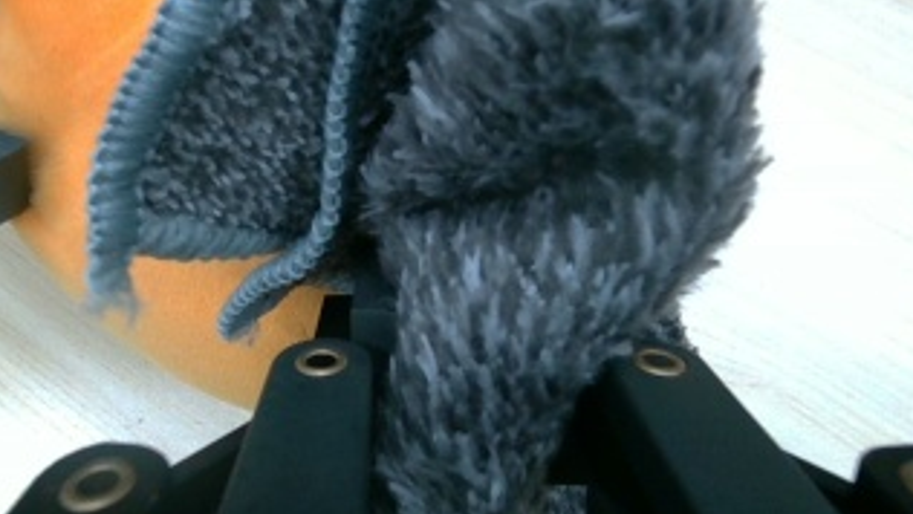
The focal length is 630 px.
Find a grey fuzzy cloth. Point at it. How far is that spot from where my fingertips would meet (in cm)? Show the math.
Where the fingertips would meet: pixel (450, 258), depth ≈ 11.2 cm
Grey fuzzy cloth: pixel (547, 192), depth ≈ 7.0 cm
Forward = object depth − fingertip depth = 7.0 − 11.2 = -4.2 cm
Right of the fingertips ≈ 0.8 cm
Down from the fingertips ≈ -1.0 cm
Straight-line distance = √(forward² + right² + down²) = √((-4.2)² + 0.8² + (-1.0)²) = 4.4 cm
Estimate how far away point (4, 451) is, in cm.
16.9
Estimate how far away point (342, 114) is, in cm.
7.6
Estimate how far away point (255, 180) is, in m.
0.09
